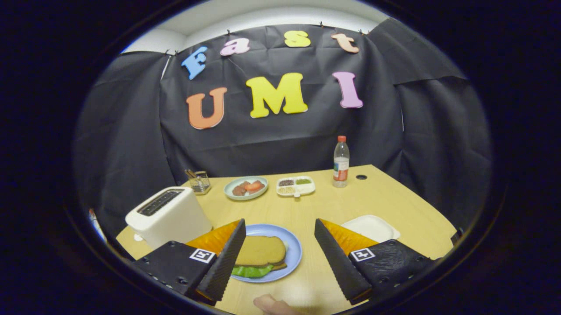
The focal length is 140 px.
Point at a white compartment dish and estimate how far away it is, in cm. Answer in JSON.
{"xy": [295, 186], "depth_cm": 59.5}
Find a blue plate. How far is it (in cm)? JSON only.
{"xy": [292, 250], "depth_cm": 24.8}
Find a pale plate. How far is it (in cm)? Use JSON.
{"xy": [246, 187], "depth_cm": 60.8}
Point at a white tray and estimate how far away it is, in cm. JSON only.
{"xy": [371, 227], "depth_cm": 28.0}
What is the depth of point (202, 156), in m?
0.868
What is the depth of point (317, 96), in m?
0.787
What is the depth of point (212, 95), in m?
0.784
